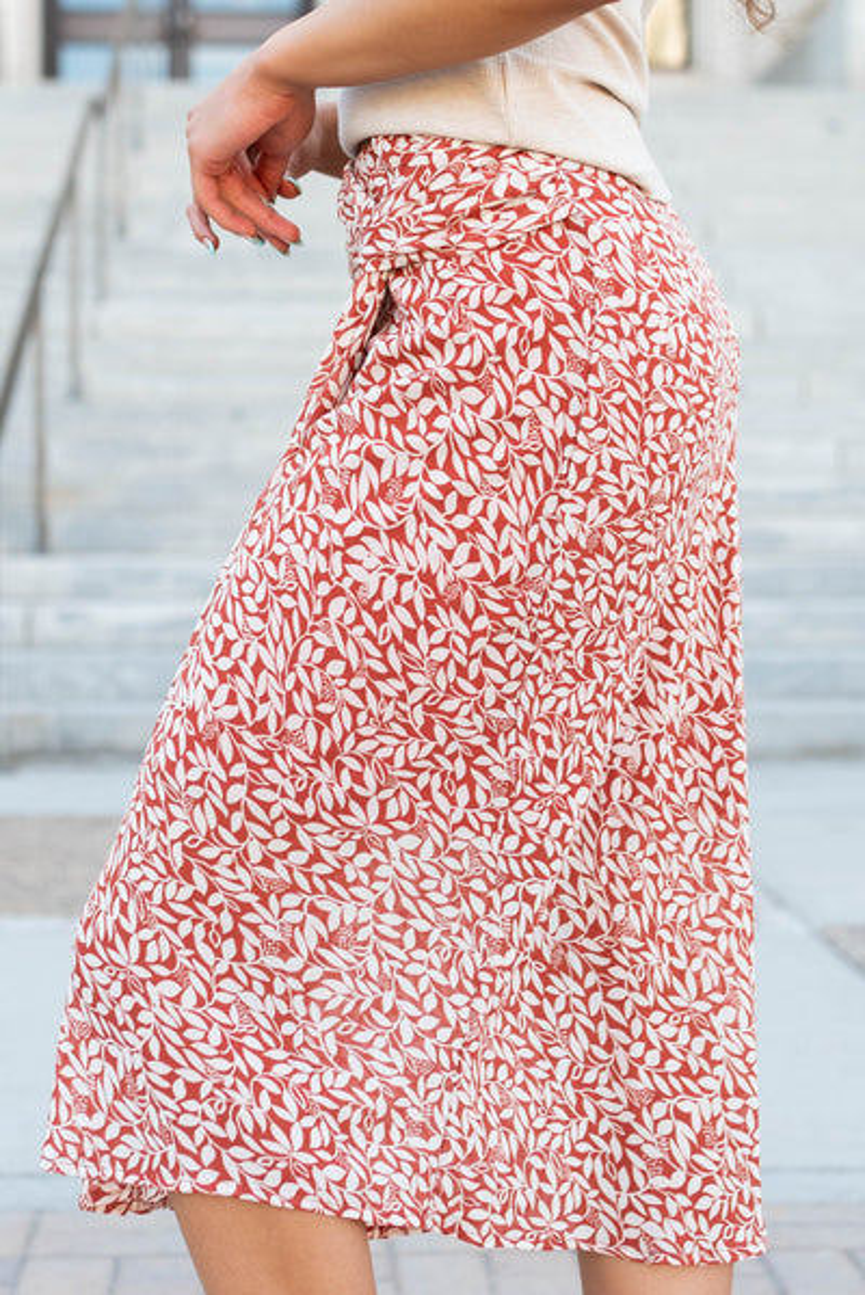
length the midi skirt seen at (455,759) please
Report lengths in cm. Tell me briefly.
The estimate for the length of the midi skirt seen at (455,759) is 74.0 centimeters.
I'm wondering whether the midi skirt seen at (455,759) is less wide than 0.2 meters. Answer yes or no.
No.
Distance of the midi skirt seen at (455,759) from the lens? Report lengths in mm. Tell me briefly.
The range from the camera to the midi skirt seen at (455,759) is 2000 millimeters.
